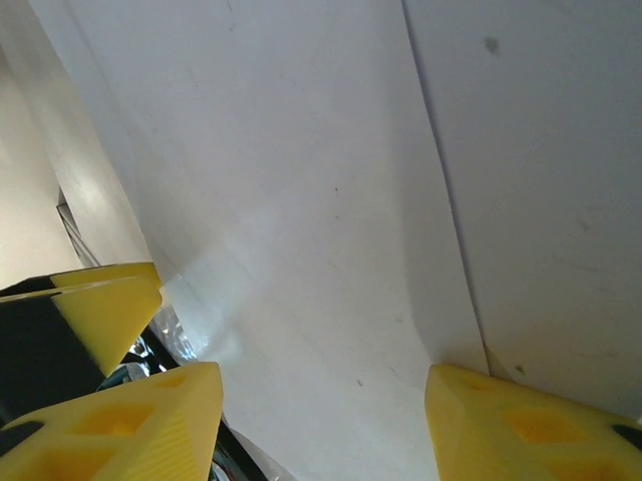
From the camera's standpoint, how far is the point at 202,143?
0.433 ft

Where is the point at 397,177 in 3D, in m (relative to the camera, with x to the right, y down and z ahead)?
(0.015, -0.012, 0.077)

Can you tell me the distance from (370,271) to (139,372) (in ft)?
1.251

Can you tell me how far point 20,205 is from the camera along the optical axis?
461 mm

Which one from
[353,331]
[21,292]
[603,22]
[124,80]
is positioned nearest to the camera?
[603,22]

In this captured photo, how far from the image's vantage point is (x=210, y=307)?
0.670 feet

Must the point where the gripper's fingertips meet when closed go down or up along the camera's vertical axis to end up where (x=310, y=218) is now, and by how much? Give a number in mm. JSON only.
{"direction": "up", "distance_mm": 39}

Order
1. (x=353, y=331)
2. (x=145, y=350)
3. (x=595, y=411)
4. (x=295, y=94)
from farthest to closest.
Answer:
(x=145, y=350), (x=353, y=331), (x=295, y=94), (x=595, y=411)

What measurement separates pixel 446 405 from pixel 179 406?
0.171 feet

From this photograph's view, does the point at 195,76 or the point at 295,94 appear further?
the point at 195,76

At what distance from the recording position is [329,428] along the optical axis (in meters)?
0.157

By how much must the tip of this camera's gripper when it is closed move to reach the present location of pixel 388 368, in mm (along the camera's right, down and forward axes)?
(18, 1, 14)

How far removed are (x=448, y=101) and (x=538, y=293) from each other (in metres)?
0.035

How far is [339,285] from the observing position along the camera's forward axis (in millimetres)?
108

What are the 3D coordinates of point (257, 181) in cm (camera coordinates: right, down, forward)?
(-1.8, -1.7, 11.7)

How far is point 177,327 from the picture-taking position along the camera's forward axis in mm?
285

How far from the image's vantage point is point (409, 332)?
94 mm

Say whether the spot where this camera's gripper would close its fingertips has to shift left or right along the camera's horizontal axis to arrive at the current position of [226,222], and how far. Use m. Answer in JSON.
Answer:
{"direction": "left", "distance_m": 0.035}

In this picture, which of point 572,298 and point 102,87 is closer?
point 572,298

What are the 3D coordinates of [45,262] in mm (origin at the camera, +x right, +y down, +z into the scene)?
(-363, 29, 518)

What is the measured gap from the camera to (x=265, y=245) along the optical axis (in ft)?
0.425

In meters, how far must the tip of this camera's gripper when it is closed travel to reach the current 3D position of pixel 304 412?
0.085

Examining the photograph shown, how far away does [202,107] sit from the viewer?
12.2cm

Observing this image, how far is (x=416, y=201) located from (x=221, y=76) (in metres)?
0.066

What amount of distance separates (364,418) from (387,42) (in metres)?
0.113

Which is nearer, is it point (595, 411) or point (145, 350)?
point (595, 411)

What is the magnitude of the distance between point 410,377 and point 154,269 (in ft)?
0.661
